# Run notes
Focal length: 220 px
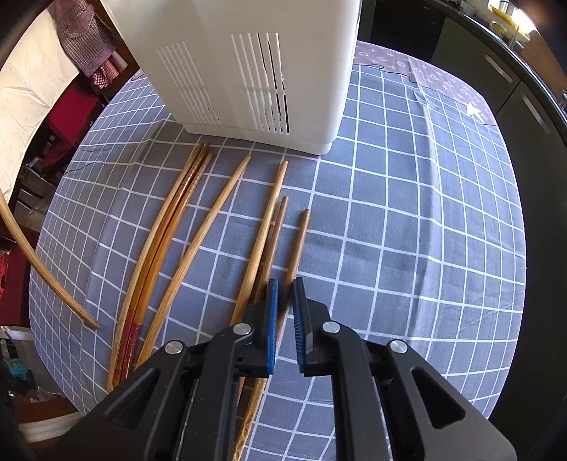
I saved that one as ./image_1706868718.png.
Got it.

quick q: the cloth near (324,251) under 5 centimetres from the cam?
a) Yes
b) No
b
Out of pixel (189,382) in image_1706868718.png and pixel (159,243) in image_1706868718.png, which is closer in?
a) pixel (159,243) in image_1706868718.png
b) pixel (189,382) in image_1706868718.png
b
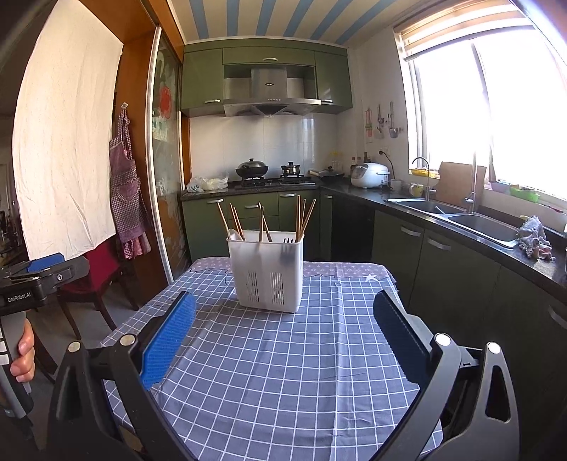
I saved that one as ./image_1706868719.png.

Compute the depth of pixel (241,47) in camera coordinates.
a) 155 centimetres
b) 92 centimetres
a
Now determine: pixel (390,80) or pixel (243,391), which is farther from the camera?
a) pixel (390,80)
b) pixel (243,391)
a
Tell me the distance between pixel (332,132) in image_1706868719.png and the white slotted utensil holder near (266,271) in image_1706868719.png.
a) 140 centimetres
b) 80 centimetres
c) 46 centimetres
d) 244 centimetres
d
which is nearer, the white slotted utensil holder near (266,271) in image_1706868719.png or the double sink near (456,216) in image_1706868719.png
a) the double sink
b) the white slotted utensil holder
b
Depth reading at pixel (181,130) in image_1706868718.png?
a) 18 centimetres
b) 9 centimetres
a
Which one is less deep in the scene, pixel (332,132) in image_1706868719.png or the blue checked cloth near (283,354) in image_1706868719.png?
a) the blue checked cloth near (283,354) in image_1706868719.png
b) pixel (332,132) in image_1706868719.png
a
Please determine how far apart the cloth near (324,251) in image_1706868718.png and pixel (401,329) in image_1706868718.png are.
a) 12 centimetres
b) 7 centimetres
b
